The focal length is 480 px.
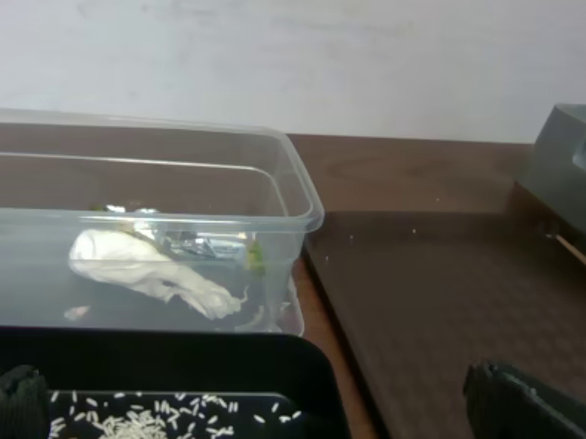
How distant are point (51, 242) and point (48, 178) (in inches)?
5.04

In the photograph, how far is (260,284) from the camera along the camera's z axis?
0.304 meters

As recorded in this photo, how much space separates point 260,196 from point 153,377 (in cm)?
16.3

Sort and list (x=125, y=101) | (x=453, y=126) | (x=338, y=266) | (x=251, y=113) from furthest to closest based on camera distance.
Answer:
(x=453, y=126), (x=251, y=113), (x=125, y=101), (x=338, y=266)

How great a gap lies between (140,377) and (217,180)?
165mm

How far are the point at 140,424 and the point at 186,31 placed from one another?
0.430m

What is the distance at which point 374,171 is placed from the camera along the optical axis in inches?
22.92

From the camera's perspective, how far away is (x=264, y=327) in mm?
323

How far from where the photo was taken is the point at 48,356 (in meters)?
0.249

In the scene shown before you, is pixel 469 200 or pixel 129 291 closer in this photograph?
pixel 129 291

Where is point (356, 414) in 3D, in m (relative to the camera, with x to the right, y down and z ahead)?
(0.037, 0.115, 0.287)

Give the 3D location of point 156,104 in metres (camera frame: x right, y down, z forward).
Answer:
(-0.165, -0.138, 0.568)

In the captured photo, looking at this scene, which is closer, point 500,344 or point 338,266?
point 500,344

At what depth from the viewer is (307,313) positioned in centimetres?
35.4

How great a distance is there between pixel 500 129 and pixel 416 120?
0.469 ft

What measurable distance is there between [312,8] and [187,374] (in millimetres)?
449

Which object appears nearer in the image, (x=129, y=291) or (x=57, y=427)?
(x=57, y=427)

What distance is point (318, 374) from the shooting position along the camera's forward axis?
0.880 feet

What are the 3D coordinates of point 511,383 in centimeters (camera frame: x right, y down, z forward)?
(3.6, 2.7, 8.2)

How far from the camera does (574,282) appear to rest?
0.447 meters

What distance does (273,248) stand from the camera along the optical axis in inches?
11.02

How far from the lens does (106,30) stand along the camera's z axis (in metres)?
0.509

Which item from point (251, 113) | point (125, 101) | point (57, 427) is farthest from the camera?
point (251, 113)
